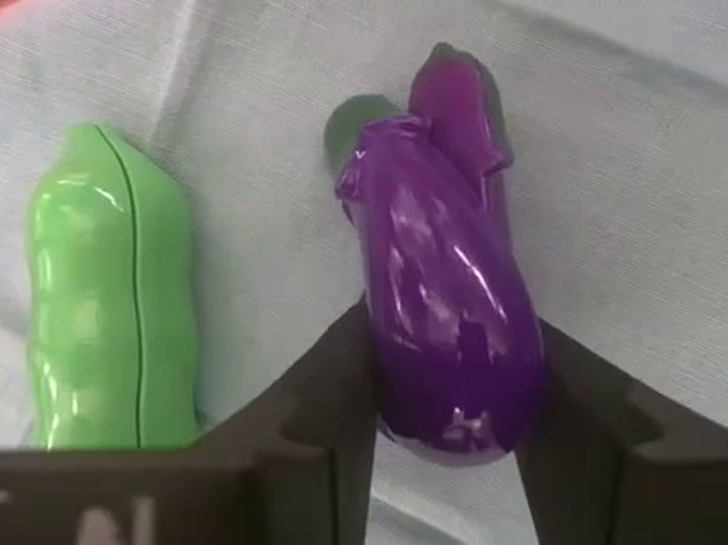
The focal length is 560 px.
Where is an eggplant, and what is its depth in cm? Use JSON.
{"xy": [440, 278], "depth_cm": 7.9}
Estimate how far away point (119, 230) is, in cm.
10.7
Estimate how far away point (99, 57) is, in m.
0.12
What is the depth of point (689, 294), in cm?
11.2
